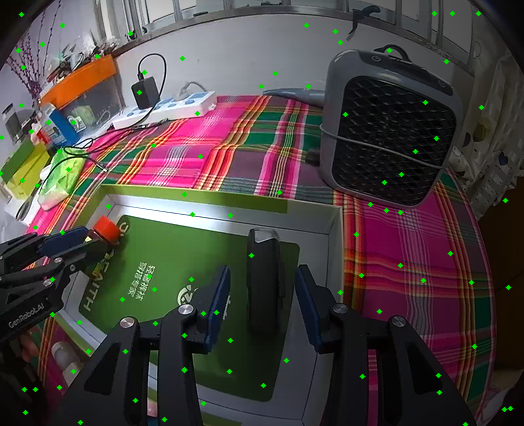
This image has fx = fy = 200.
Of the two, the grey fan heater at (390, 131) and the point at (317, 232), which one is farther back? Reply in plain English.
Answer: Looking at the grey fan heater at (390, 131) and the point at (317, 232), the one further back is the point at (317, 232).
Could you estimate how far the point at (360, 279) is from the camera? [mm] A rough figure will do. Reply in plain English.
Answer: The distance from the camera to the point at (360, 279) is 131 mm.
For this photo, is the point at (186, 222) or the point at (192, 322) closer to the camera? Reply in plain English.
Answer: When the point at (186, 222) and the point at (192, 322) are compared by distance to the camera, the closer is the point at (192, 322).
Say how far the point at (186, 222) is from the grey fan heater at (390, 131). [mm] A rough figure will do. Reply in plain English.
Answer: As the crow flies, the point at (186, 222) to the grey fan heater at (390, 131) is 180 mm.
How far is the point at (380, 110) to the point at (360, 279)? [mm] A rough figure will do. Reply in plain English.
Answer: distance from the point at (380, 110) to the point at (360, 279) is roughly 122 mm
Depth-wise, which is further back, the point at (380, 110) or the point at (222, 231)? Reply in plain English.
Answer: From the camera's viewpoint, the farther of the point at (380, 110) and the point at (222, 231) is the point at (222, 231).
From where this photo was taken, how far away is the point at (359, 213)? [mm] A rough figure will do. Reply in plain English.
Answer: The distance between the lens and the point at (359, 213) is 165 mm.
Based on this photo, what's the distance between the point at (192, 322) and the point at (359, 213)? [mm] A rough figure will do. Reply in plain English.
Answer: The segment joining the point at (192, 322) and the point at (359, 213) has a length of 157 mm.
